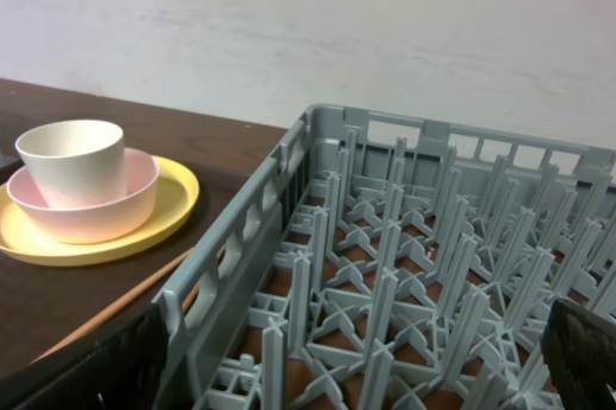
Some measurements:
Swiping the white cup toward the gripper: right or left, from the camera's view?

right

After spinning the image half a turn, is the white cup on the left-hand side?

no

